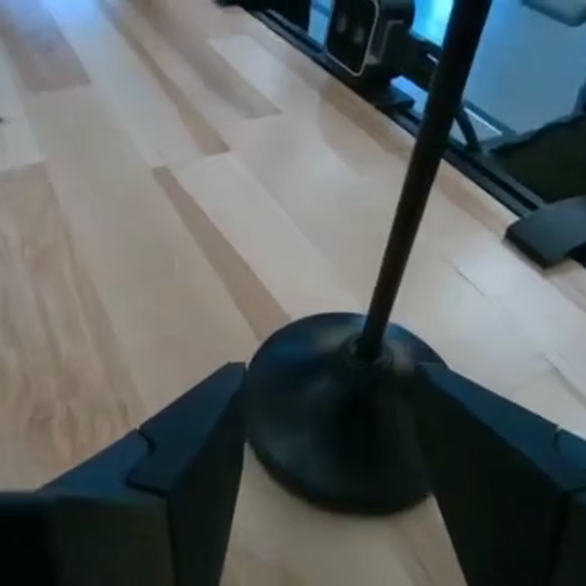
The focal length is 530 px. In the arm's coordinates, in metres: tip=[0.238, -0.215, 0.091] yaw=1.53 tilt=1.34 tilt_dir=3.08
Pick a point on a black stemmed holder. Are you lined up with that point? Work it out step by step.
Black stemmed holder: at (334, 365)
Spot straight below the gripper: (305, 558)
Gap right in the picture ≈ 0.007 m
Gap up in the picture ≈ 0.043 m
Picture right, in the arm's axes = (cos(yaw), sin(yaw)) = (cos(1.53), sin(1.53)) = (0.041, 0.999)
Picture up, in the arm's axes = (-sin(yaw), cos(yaw)) = (-0.999, 0.041)
Move = gap right × picture right + gap up × picture up = 0.007 × (0.041, 0.999) + 0.043 × (-0.999, 0.041) = (-0.043, 0.009) m
New position = tip + move = (0.238, -0.215) + (-0.043, 0.009) = (0.195, -0.206) m
Distance to move = √((-0.043)² + 0.009²) = 0.044 m
Lined up (within 0.02 m)? 0.044 ≥ 0.02, so no
